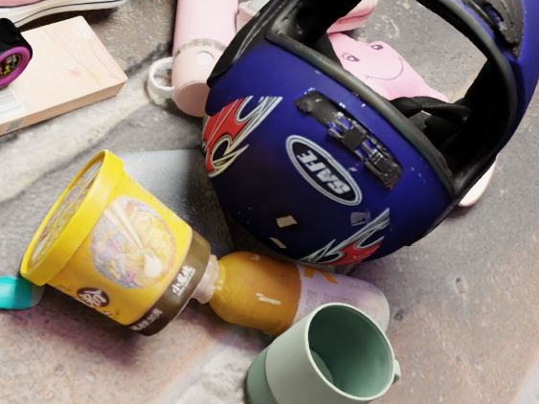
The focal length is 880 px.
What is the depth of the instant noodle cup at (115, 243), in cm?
69.9
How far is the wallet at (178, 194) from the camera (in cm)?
80.6
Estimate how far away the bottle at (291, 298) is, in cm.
77.3
